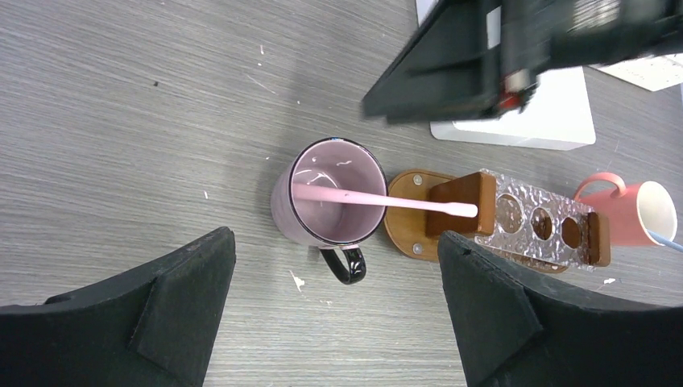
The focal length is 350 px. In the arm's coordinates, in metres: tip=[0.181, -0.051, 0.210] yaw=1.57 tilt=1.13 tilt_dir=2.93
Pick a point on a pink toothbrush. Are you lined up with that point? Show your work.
Pink toothbrush: at (304, 193)
Going straight down, the gripper lands at: (252, 256)
Offset right in the picture ≈ 0.035 m
Offset up in the picture ≈ 0.055 m
Picture right, in the arm's axes = (cos(yaw), sin(yaw)) = (cos(1.57), sin(1.57)) = (0.001, 1.000)
Picture up, in the arm's axes = (-sin(yaw), cos(yaw)) = (-1.000, 0.001)
Move = offset right × picture right + offset up × picture up = 0.035 × (0.001, 1.000) + 0.055 × (-1.000, 0.001) = (-0.055, 0.035) m
New position = tip + move = (0.181, -0.051) + (-0.055, 0.035) = (0.126, -0.016) m
Length of the move = √((-0.055)² + 0.035²) = 0.065 m
Lined up (within 0.02 m)? 0.065 ≥ 0.02, so no
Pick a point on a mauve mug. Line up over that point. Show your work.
Mauve mug: at (335, 164)
Going straight down, the gripper lands at: (252, 256)
Offset right in the picture ≈ 0.062 m
Offset up in the picture ≈ 0.082 m
Picture right, in the arm's axes = (cos(yaw), sin(yaw)) = (cos(1.57), sin(1.57)) = (0.001, 1.000)
Picture up, in the arm's axes = (-sin(yaw), cos(yaw)) = (-1.000, 0.001)
Move = offset right × picture right + offset up × picture up = 0.062 × (0.001, 1.000) + 0.082 × (-1.000, 0.001) = (-0.082, 0.062) m
New position = tip + move = (0.181, -0.051) + (-0.082, 0.062) = (0.099, 0.011) m
Length of the move = √((-0.082)² + 0.062²) = 0.103 m
Already lined up (within 0.02 m)? 0.103 ≥ 0.02, so no
